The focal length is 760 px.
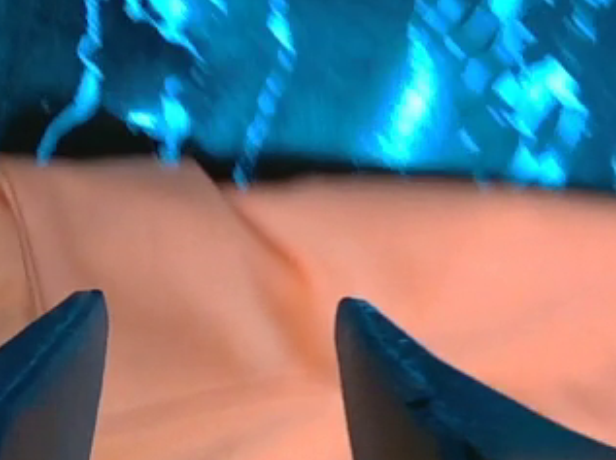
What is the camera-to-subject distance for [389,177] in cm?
24.1

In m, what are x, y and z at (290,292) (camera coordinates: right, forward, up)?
(-0.006, 0.240, -0.020)

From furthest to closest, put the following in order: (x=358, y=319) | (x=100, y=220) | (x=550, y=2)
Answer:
(x=550, y=2), (x=100, y=220), (x=358, y=319)

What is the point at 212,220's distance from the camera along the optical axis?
0.22 m

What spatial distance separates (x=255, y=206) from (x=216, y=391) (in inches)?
2.70

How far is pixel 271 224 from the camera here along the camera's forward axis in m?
0.23

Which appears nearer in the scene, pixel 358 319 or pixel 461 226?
pixel 358 319

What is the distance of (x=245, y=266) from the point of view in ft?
0.76

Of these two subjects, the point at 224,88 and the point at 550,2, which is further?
the point at 550,2

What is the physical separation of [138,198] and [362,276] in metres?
0.08

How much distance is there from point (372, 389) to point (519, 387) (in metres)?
0.19

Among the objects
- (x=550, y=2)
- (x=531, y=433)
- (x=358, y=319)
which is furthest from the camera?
(x=550, y=2)

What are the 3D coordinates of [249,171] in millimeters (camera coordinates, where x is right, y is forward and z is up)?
(-18, 226, 17)

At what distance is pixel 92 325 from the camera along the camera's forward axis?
13.6 centimetres

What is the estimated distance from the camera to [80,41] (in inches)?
7.63

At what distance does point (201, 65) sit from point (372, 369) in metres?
0.12

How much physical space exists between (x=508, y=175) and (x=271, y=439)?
0.403ft

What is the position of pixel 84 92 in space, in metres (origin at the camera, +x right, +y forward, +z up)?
(-0.061, 0.200, 0.037)

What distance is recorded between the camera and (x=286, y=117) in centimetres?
22.2

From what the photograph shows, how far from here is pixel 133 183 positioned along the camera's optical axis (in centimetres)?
20.4

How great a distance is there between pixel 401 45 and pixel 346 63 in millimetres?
17

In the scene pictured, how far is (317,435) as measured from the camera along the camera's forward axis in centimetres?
27.8

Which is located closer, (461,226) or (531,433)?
(531,433)
